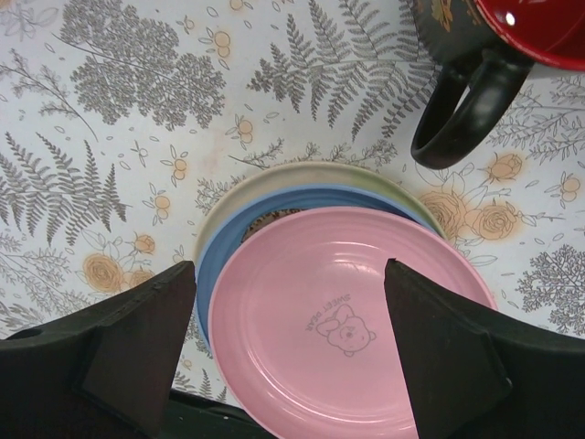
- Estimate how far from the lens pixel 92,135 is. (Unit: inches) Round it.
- 11 inches
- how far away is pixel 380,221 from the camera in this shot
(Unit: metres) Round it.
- 0.22 metres
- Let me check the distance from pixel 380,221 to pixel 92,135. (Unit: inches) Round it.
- 9 inches
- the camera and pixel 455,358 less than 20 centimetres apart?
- yes
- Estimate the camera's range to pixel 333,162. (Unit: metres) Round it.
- 0.25 metres
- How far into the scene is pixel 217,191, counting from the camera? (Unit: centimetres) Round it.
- 28 centimetres
